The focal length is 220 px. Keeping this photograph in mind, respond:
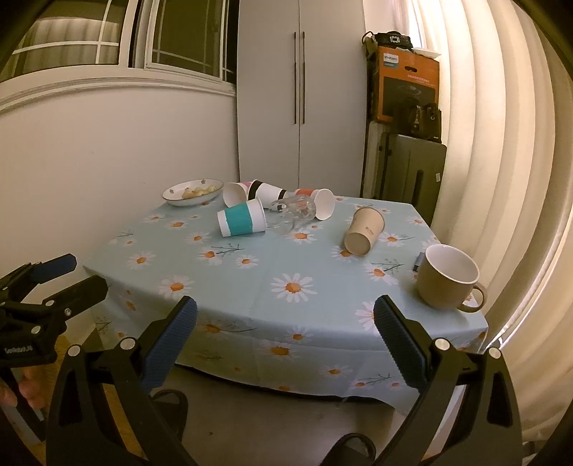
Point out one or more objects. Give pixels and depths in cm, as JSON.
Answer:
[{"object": "upright tan ceramic mug", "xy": [447, 281], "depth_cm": 22.6}]

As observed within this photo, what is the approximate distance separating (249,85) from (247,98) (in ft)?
0.37

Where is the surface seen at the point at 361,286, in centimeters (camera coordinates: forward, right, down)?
(32.2, 12.0, 7.5)

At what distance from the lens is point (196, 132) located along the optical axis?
1.15 m

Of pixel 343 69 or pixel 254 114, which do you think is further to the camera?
pixel 254 114

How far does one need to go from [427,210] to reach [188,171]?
1437mm

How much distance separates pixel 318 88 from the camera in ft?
4.38

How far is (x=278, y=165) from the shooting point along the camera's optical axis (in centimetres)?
170.6

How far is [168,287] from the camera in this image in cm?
31.5

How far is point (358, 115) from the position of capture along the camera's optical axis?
54.22 inches

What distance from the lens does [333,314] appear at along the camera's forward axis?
10.93 inches

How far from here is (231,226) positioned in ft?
1.40

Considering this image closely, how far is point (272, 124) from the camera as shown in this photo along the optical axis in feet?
5.08

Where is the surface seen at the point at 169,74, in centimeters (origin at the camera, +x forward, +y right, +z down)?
(74.8, -56.6, -81.3)

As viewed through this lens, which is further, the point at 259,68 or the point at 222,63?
the point at 259,68

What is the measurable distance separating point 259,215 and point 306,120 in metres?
1.37

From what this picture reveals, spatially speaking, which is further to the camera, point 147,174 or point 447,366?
point 147,174

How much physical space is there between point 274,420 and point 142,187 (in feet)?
3.29
